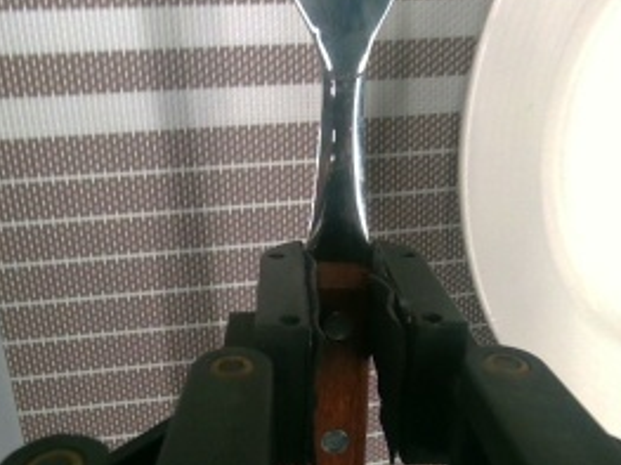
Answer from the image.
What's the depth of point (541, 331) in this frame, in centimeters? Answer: 16.3
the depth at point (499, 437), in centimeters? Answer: 5.8
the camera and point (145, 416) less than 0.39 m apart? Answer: Yep
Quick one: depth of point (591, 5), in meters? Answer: 0.151
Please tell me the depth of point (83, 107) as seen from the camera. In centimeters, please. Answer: 14.9
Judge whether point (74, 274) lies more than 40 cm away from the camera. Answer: Nope
